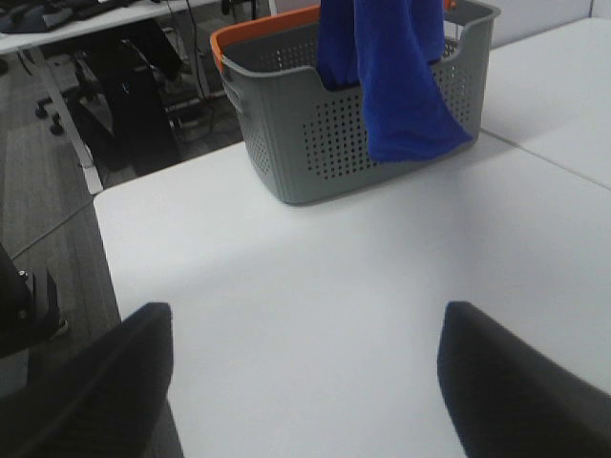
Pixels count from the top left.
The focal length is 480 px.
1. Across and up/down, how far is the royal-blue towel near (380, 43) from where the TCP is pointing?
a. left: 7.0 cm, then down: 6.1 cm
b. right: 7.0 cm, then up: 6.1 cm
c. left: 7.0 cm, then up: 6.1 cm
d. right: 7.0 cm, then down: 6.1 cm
b. right: 7.0 cm, then up: 6.1 cm
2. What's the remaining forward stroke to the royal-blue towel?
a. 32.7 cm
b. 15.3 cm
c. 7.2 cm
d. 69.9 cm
a. 32.7 cm
